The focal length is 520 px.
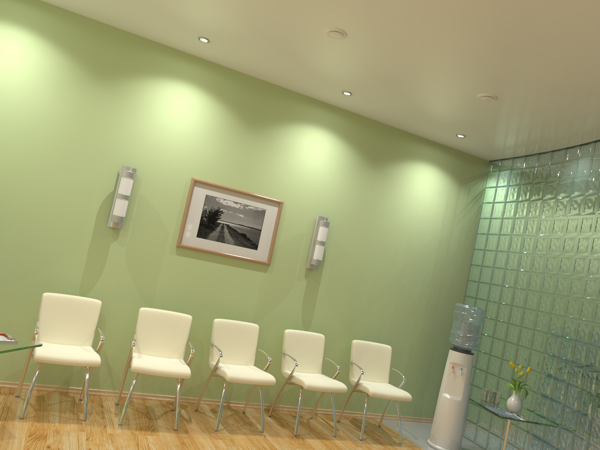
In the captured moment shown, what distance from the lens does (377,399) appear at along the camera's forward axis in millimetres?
6037

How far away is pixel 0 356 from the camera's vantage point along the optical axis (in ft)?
14.7

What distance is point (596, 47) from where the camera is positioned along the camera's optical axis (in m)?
3.40

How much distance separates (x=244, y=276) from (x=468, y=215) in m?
3.01

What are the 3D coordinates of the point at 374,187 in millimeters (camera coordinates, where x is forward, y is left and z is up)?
(5967, -851, 427)

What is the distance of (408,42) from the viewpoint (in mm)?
3883

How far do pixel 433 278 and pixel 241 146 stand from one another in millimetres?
2839

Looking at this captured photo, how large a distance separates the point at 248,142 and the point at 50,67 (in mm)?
1915

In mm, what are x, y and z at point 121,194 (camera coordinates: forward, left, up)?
(4722, 1621, 274)

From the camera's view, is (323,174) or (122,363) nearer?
(122,363)

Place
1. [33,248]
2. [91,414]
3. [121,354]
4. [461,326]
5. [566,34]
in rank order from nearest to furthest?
[566,34] < [91,414] < [33,248] < [121,354] < [461,326]

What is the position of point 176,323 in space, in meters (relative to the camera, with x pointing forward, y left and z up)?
(4.85, 1.15, -0.92)

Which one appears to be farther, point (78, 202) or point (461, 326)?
point (461, 326)

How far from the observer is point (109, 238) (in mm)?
4819

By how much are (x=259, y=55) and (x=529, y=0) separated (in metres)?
2.44

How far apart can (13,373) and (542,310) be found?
5067 millimetres

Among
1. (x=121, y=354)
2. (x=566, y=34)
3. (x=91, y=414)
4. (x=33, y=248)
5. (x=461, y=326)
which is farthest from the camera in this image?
(x=461, y=326)

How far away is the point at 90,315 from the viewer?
4.59 m

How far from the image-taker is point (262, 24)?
13.5 ft

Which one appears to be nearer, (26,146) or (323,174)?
(26,146)

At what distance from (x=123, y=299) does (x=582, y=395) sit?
423cm

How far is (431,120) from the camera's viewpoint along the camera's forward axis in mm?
5562

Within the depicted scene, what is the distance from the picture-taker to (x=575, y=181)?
17.4ft
